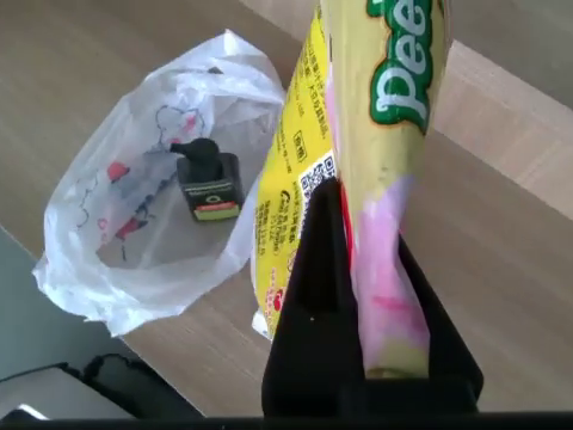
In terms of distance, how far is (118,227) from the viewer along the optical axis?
0.487 meters

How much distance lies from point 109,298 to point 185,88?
27.9cm

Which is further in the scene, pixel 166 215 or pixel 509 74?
pixel 166 215

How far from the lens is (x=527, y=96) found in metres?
0.263

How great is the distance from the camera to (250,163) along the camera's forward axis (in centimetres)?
50.9

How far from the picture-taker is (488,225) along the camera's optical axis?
1.648 feet

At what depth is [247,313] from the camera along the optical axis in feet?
1.483

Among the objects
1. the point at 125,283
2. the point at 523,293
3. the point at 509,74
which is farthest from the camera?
the point at 523,293

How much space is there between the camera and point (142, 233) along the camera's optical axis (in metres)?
0.488

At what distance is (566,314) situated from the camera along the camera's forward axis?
1.515ft

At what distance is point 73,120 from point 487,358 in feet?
1.992

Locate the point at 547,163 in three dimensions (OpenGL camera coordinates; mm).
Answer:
(330, 66, -468)

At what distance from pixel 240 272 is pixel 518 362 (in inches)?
13.59

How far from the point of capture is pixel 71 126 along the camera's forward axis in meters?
0.532

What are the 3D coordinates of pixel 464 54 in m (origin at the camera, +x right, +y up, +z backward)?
(0.130, 0.117, -0.274)

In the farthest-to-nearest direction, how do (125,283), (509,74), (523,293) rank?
(523,293) → (125,283) → (509,74)

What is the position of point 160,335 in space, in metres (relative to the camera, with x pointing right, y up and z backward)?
(-0.140, -0.134, -0.443)

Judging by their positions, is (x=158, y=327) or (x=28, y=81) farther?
(x=28, y=81)

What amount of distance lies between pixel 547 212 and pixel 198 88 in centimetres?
49.4

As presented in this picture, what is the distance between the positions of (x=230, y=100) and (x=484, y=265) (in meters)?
0.390

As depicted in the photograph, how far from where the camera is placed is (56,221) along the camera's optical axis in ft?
1.258

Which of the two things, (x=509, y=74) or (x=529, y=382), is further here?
(x=529, y=382)

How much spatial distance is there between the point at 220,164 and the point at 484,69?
24.6cm
